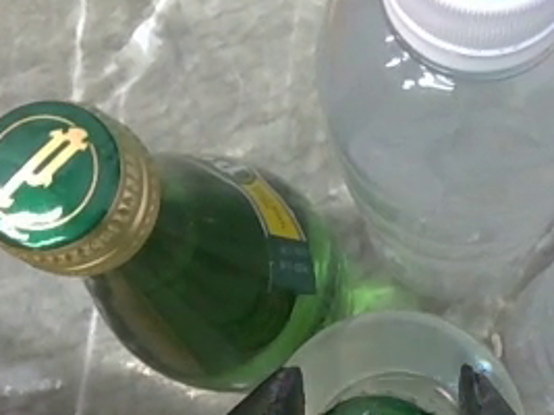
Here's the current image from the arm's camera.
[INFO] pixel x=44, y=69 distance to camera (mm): 357
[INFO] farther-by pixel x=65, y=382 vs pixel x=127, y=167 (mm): 187
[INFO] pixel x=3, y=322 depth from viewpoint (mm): 336
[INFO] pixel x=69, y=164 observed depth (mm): 137
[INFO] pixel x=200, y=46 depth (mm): 347
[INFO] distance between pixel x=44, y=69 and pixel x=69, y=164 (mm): 233
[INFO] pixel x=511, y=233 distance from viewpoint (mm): 184
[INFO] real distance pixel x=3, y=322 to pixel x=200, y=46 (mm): 134
